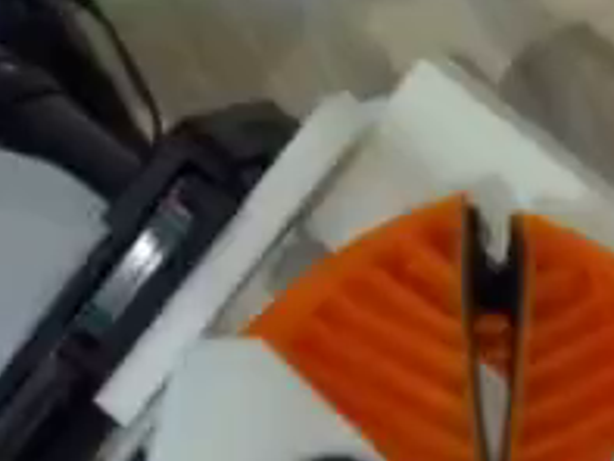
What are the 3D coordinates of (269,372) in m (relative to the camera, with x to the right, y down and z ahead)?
(-0.005, 0.019, 0.158)

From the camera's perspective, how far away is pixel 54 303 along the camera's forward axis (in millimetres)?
204

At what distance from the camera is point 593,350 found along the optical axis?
6.24 inches

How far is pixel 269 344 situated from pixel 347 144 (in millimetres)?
46

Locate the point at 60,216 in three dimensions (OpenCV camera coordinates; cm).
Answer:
(-4.0, -0.3, 19.6)

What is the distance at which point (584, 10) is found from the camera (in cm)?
35.6

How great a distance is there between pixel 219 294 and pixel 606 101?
20.0 centimetres

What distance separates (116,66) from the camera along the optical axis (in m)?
0.41

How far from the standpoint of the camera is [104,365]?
0.21m

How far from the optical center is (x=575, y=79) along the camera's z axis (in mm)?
362

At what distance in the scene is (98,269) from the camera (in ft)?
0.67

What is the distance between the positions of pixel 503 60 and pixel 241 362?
0.765 feet

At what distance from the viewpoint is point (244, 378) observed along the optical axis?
0.16 meters

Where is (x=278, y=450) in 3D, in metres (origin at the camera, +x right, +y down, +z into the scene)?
(-0.003, 0.027, 0.146)

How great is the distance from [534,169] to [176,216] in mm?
63

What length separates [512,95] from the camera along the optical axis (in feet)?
1.21

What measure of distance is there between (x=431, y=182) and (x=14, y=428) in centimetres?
8.7
